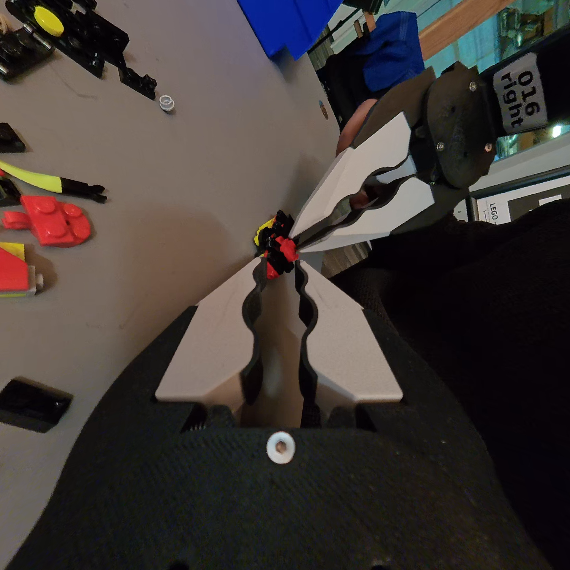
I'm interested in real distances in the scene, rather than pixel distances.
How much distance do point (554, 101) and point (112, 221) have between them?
0.230m

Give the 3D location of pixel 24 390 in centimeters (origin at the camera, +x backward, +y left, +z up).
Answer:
(-6.8, 7.4, -3.0)

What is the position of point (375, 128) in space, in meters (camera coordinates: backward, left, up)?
(-0.145, -0.055, 0.095)

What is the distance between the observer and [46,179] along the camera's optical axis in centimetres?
8.1

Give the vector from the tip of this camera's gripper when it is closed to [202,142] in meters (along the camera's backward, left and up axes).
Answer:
(-0.003, 0.054, 0.079)

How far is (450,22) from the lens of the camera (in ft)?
6.022

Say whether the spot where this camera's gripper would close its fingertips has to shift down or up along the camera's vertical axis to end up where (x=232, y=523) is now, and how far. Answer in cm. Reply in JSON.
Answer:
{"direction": "down", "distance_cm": 5.5}

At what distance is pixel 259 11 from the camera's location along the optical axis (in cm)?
25.0

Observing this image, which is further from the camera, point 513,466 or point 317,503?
point 513,466

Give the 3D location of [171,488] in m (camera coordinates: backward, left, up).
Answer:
(-0.044, 0.021, -0.038)

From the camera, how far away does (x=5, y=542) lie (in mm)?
61

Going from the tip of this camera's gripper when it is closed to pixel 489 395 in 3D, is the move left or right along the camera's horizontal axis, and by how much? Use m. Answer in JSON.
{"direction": "right", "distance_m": 0.142}

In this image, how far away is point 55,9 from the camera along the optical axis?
9.7 cm

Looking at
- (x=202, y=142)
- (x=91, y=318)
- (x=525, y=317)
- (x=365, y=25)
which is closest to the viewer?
(x=91, y=318)

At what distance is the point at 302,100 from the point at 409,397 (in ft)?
1.351

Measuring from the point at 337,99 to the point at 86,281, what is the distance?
2.419m

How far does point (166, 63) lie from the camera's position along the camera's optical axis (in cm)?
14.7

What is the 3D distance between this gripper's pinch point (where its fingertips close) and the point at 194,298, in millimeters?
59

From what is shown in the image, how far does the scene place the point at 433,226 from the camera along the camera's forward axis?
33.3 cm

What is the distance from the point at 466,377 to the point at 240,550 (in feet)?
0.671

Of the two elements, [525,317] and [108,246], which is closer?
[108,246]

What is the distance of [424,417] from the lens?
6.0 cm

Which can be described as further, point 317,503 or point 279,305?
point 279,305

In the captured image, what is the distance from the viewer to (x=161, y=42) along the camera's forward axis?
14.7 cm

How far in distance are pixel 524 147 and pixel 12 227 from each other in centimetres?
559.5

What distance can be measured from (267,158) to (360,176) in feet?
0.350

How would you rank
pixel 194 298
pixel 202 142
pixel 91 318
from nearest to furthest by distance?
pixel 91 318 < pixel 194 298 < pixel 202 142
